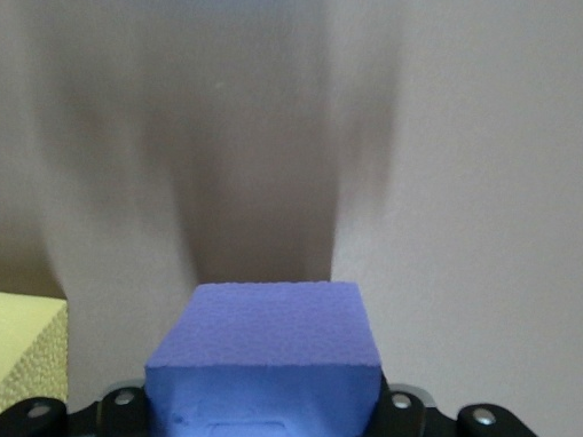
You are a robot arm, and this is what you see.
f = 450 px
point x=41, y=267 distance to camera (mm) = 200
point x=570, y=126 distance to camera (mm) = 187
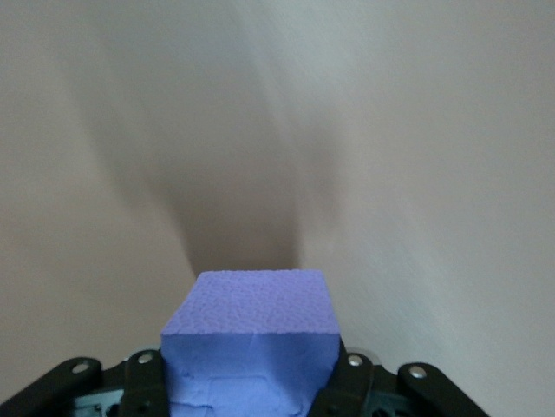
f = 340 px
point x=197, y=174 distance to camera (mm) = 199
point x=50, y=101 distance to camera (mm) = 198
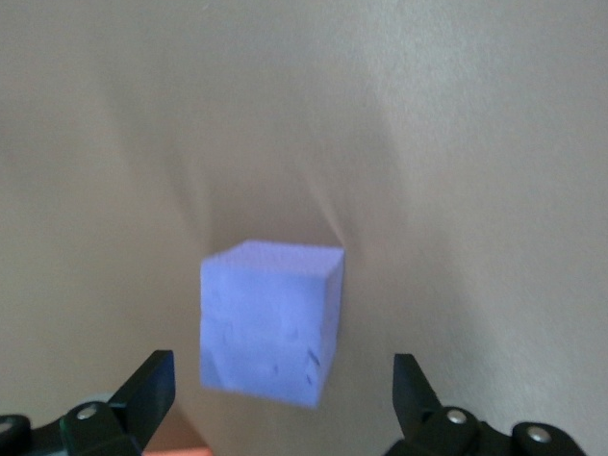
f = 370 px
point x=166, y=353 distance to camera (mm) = 147
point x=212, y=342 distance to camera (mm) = 176
